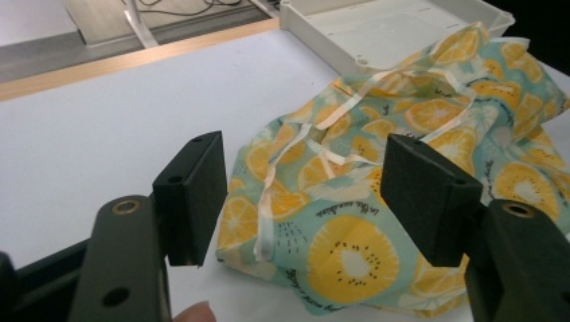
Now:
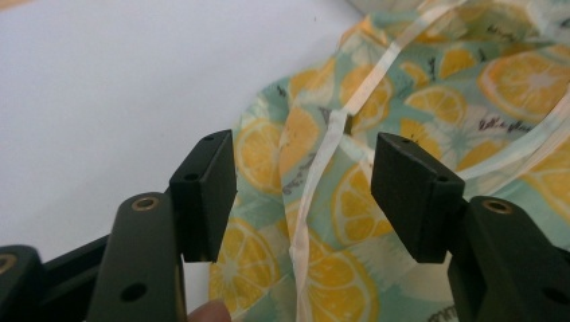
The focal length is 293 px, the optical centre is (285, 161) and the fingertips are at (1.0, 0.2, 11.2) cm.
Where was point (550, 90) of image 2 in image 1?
[444, 118]
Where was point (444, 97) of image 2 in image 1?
[384, 125]
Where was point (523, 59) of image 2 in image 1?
[434, 102]
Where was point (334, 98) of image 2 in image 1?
[310, 122]
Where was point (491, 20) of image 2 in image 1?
[436, 85]
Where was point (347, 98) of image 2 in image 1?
[319, 122]
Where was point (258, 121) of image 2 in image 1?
[264, 141]
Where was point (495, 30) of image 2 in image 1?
[439, 91]
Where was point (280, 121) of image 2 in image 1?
[274, 136]
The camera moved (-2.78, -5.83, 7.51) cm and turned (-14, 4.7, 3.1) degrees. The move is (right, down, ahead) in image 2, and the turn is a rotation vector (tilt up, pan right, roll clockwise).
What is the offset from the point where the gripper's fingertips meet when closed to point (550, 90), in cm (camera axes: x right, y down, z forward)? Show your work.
In image 1: (444, 118)
Lens distortion: small
Without the rotation = (444, 118) rotated by (14, -4.7, -3.1) degrees = (419, 36)
Disparity in x = 419 - 550 = -131 px
Pixels from centre = 419 - 285 = 134 px
Depth = (focal length · move right - pixels from centre · move ahead) / disparity = (293 · (-2.78) - 134 · 7.51) / (-131) = (-814.54 - 1006.34) / (-131) = -1820.88 / (-131) = 13.9 cm
Right of the camera = (x - centre x) · depth / focal length = (550 - 285) · 13.9 / 293 = 12.6 cm
Down from the camera = (y - centre y) · depth / focal length = (90 - 161) · 13.9 / 293 = -3.4 cm
Offset = (right, down, depth) - fingertips = (12.6, -3.4, 13.9) - (1.0, 0.2, 11.2) = (11.6, -3.6, 2.7) cm
Between the fingers? no
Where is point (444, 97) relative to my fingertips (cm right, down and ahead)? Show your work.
In image 1: (384, 125)
Lens distortion: small
Without the rotation = (384, 125) rotated by (14, -4.7, -3.1) degrees = (359, 45)
Disparity in x = 359 - 444 = -85 px
Pixels from centre = 359 - 285 = 74 px
Depth = (focal length · move right - pixels from centre · move ahead) / disparity = (293 · (-2.78) - 74 · 7.51) / (-85) = (-814.54 - 555.74) / (-85) = -1370.28 / (-85) = 16.1 cm
Right of the camera = (x - centre x) · depth / focal length = (444 - 285) · 16.1 / 293 = 8.7 cm
Down from the camera = (y - centre y) · depth / focal length = (97 - 161) · 16.1 / 293 = -3.5 cm
Offset = (right, down, depth) - fingertips = (8.7, -3.5, 16.1) - (1.0, 0.2, 11.2) = (7.7, -3.7, 4.9) cm
Between the fingers? no
